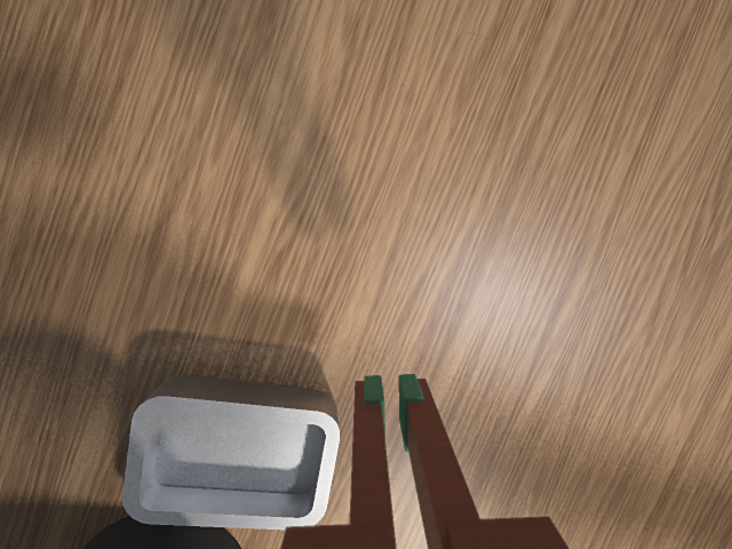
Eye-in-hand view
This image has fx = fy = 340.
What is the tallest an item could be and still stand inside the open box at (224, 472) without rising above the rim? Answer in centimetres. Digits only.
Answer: 1.5
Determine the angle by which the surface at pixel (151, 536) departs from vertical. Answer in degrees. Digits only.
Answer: 0
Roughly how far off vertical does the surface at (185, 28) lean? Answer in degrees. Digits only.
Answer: 90
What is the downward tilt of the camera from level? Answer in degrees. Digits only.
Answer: 79
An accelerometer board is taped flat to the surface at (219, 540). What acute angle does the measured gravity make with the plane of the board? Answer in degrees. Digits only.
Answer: 0
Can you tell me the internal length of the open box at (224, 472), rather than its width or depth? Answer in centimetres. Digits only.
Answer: 7.8
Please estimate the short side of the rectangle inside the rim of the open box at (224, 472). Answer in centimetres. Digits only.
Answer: 4.8
